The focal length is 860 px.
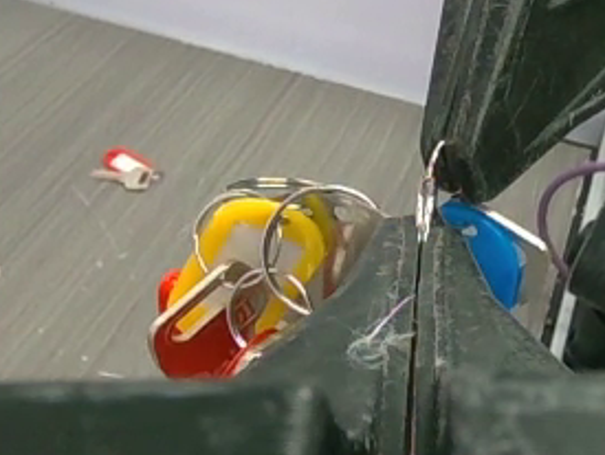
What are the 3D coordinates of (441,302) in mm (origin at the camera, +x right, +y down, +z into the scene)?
(17, 9, 105)

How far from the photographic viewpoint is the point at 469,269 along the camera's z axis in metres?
0.12

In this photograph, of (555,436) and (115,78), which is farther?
(115,78)

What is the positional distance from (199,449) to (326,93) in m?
0.82

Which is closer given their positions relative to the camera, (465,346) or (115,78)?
(465,346)

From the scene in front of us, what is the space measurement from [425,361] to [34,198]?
68.4 centimetres

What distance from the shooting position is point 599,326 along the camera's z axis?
1.801ft

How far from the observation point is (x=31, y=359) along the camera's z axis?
620mm

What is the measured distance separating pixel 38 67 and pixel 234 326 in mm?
760

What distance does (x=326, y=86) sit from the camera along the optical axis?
33.34 inches

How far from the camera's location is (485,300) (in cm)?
10.6

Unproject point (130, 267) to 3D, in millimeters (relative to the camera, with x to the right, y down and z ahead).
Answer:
(-127, 28, 678)

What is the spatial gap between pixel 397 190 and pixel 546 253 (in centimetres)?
14.4

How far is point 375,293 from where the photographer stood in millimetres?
109

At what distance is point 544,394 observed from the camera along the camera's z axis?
35mm

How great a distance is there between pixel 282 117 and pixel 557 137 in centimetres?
66.3

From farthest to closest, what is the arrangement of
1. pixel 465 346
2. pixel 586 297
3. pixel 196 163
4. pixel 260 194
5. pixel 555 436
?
pixel 196 163
pixel 586 297
pixel 260 194
pixel 465 346
pixel 555 436

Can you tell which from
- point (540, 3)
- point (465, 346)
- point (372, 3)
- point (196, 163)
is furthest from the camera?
point (372, 3)

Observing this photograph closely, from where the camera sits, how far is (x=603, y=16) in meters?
0.15

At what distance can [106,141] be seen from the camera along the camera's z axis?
78.5 cm

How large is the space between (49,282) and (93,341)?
0.223 feet

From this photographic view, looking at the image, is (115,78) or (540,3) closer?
(540,3)

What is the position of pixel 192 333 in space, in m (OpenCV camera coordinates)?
(-0.021, 0.020, 0.174)
